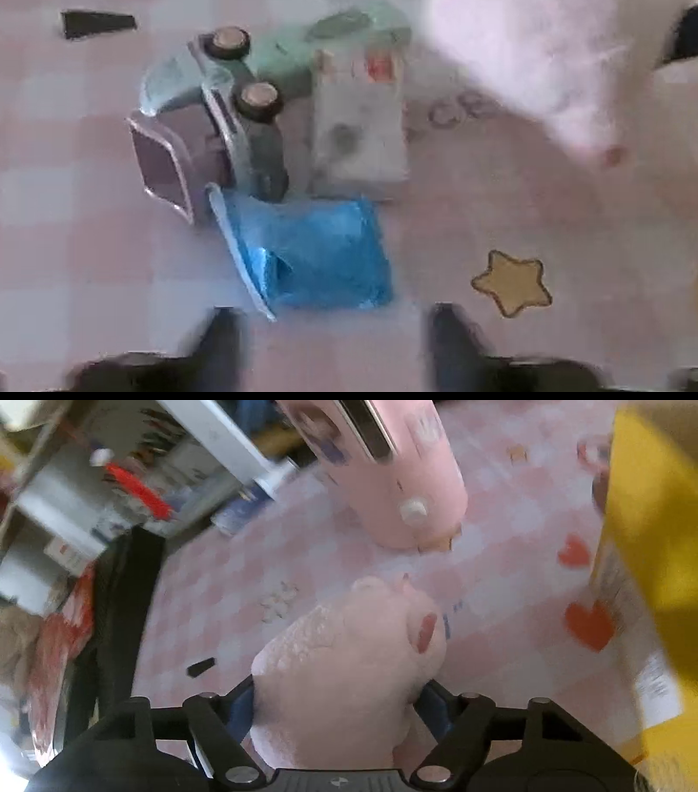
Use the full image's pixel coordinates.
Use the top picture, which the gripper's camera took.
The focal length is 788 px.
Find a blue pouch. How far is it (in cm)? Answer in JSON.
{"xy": [312, 250], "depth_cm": 21.8}
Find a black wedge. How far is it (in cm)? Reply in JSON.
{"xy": [99, 22], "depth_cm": 32.3}
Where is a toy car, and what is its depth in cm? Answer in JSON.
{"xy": [229, 94], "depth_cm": 23.8}
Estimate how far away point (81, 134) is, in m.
0.28
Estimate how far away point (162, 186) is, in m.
0.25
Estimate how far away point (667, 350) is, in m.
0.23
